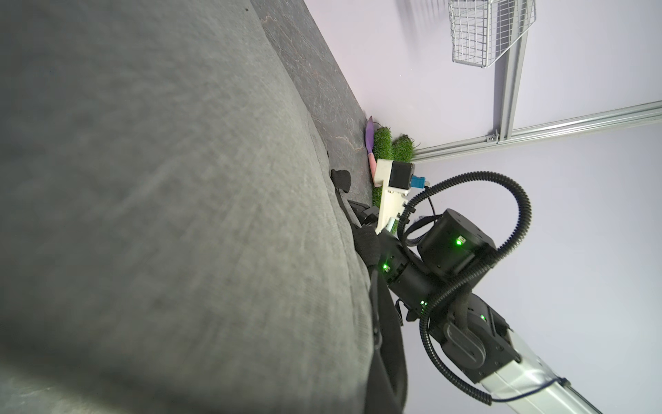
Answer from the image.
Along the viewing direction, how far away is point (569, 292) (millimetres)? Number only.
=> 592
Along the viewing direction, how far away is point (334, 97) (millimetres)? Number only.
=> 561
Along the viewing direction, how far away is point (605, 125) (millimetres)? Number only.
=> 657
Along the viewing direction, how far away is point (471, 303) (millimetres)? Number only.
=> 259
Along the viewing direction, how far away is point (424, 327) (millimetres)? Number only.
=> 264
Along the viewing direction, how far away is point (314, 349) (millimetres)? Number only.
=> 59
